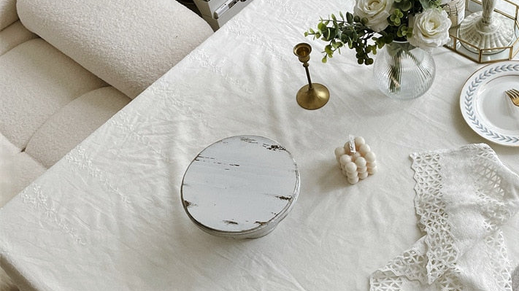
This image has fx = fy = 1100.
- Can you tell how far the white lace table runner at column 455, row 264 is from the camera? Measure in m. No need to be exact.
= 2.0
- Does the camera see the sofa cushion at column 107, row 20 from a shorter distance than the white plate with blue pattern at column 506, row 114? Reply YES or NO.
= NO
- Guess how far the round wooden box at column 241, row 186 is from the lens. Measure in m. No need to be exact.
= 2.0
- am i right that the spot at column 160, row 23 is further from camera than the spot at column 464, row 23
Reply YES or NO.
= YES
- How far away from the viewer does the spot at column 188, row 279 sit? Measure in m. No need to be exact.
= 2.0
